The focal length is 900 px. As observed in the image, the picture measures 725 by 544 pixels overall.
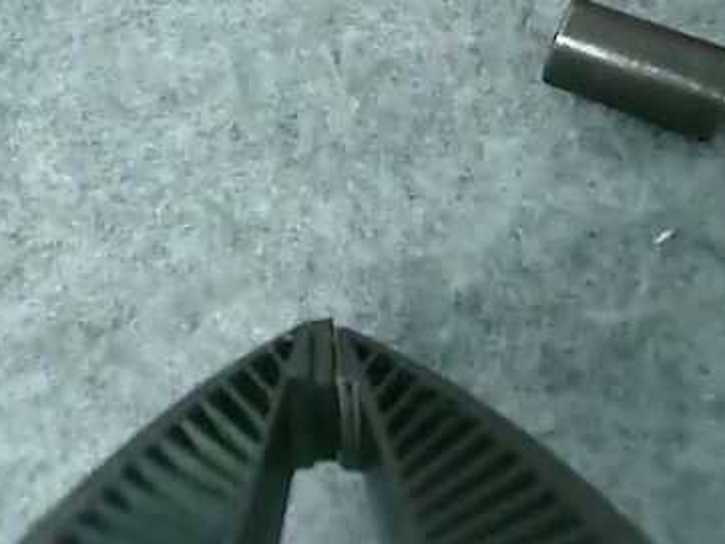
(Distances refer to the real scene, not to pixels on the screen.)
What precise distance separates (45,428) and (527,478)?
4.13 inches

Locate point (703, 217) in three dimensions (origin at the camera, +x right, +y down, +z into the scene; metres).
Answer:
(0.065, -0.010, 0.170)

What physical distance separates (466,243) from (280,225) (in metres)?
0.037

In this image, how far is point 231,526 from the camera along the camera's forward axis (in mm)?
93

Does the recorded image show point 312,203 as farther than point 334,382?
Yes

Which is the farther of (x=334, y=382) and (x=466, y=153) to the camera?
(x=466, y=153)

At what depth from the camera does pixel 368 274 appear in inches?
6.82

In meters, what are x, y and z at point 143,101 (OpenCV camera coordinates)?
(-0.046, -0.036, 0.189)

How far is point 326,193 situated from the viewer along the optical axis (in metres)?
0.179

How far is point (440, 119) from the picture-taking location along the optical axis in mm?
181

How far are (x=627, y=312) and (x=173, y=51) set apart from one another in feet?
0.354

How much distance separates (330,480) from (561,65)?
0.088m

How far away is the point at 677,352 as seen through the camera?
16.3 cm

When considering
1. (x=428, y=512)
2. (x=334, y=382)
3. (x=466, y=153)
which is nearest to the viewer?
(x=428, y=512)

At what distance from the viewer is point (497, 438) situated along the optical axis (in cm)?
10.4

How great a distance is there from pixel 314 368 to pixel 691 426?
0.076m

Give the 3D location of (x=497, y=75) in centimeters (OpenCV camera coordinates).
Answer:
(2.8, -4.0, 18.3)

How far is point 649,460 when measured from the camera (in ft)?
0.519

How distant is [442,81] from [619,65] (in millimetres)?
36

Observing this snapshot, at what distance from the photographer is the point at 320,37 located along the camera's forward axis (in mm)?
190

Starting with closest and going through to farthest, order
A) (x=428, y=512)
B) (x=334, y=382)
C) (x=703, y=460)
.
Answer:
(x=428, y=512) → (x=334, y=382) → (x=703, y=460)

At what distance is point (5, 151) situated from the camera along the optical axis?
0.189m

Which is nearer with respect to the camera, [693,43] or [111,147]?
[693,43]
